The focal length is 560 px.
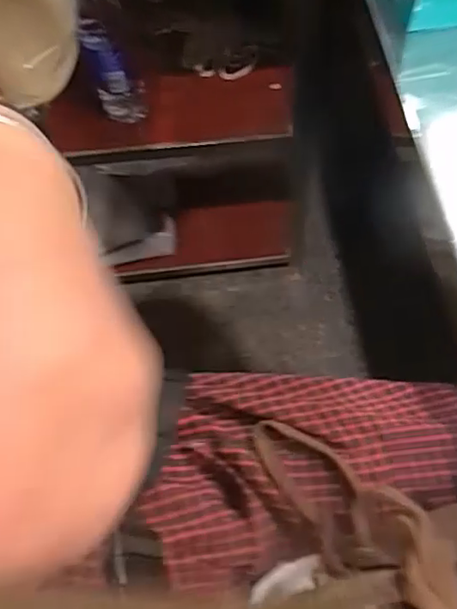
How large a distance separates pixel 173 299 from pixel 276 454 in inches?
35.09

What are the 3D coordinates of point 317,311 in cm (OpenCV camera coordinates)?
(19.6, 1.4, 116.6)

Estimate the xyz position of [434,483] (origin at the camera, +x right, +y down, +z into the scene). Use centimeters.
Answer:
(13.2, 11.3, 33.9)

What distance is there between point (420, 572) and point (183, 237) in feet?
3.599

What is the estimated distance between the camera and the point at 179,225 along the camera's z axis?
1272 millimetres

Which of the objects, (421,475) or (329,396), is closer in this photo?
(421,475)

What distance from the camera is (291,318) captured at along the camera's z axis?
1.183 meters

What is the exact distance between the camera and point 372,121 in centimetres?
97.5

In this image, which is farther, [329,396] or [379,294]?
[379,294]

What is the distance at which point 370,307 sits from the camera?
46.61 inches

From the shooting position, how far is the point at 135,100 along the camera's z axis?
86.4cm

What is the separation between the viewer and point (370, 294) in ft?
3.849

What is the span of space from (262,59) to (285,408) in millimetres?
723

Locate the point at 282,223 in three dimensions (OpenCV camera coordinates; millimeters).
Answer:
(125, -178, 1212)

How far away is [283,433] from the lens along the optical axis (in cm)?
34.9

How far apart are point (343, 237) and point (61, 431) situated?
1.093 meters

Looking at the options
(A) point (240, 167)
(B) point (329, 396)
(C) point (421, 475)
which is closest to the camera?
(C) point (421, 475)

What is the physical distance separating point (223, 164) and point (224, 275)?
0.231m

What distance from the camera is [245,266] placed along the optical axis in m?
1.175

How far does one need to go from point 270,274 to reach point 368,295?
0.720 feet

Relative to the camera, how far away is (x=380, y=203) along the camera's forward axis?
3.527 ft

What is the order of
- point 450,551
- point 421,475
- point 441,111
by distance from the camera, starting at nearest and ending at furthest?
point 450,551 < point 421,475 < point 441,111
